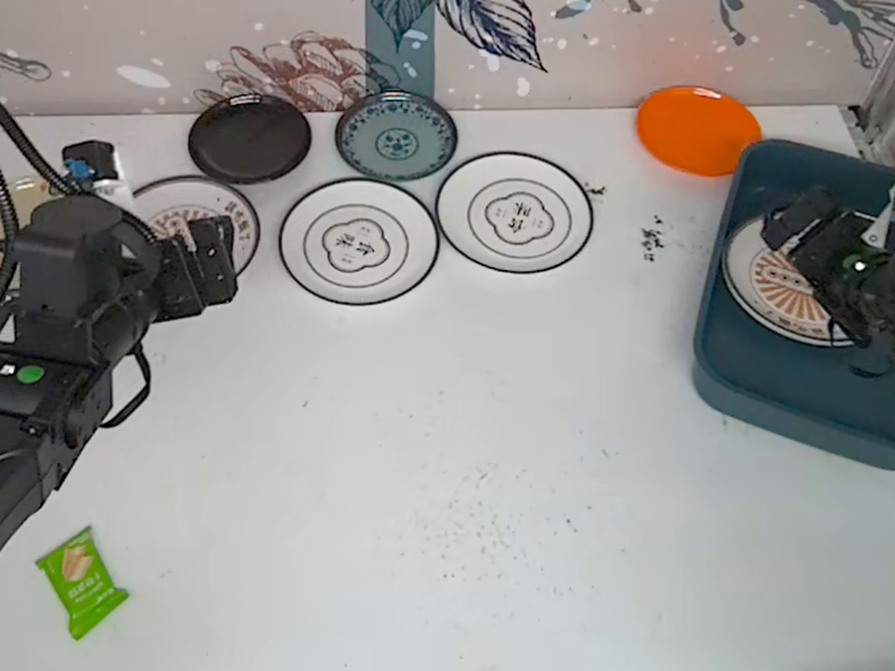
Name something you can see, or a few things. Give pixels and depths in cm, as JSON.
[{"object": "green snack packet", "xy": [77, 570], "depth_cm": 86.1}, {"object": "orange plastic plate", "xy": [699, 131], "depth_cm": 120.4}, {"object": "small green patterned plate", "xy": [381, 137], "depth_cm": 120.2}, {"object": "black round plate", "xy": [243, 138], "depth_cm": 122.2}]
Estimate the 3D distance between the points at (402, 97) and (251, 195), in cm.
23.2
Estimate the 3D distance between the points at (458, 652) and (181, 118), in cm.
70.2
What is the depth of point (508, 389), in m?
0.99
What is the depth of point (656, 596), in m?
0.86
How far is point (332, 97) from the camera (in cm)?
124.9
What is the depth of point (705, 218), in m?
1.12
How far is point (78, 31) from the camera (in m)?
1.16
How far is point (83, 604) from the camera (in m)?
0.84
